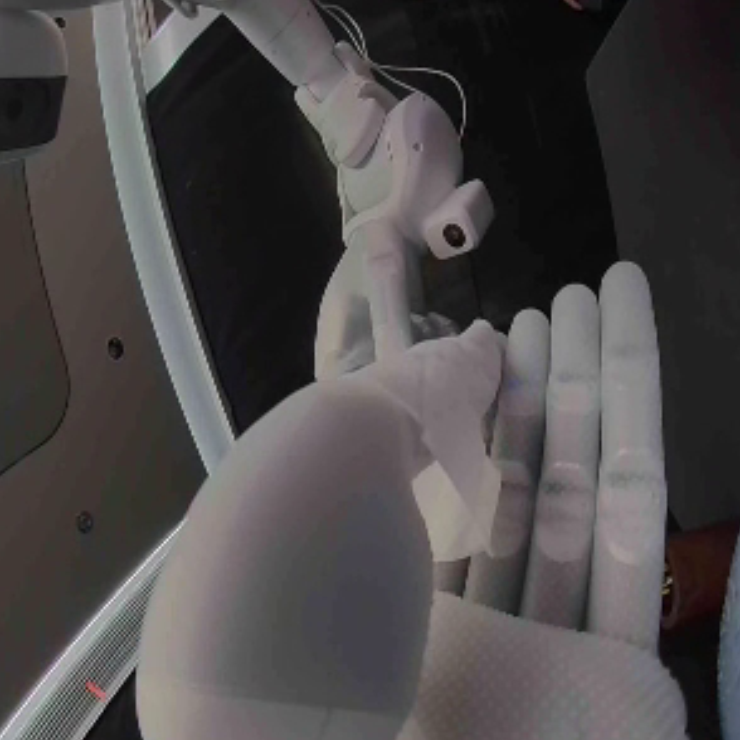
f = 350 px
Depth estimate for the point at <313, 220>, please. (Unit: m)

It's 1.224 m away.

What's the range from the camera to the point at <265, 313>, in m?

I'd estimate 1.422 m.

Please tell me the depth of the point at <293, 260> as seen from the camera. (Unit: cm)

Its depth is about 129.9 cm.

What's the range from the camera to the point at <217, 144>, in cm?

130.3 cm or so.

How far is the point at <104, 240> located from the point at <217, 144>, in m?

Best guess: 0.627 m.

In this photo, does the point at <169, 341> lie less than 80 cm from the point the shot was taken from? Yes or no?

No.

